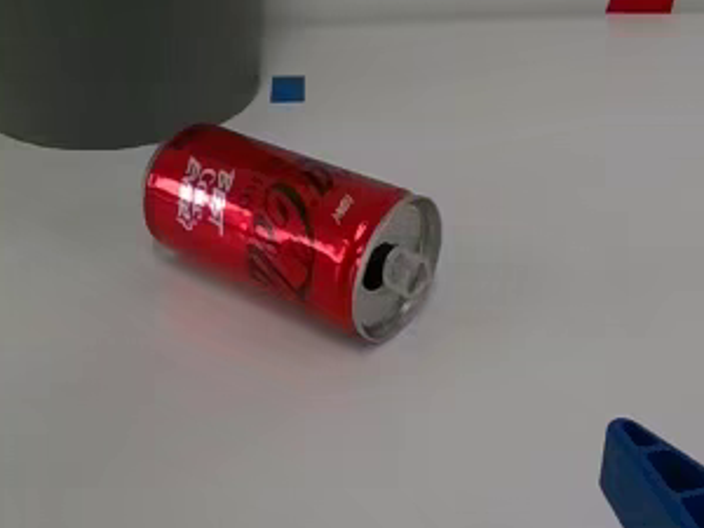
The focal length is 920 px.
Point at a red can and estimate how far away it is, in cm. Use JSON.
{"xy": [367, 259], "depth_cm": 29.8}
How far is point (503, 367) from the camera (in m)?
0.307
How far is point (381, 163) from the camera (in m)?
0.439
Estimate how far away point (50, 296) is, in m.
0.353
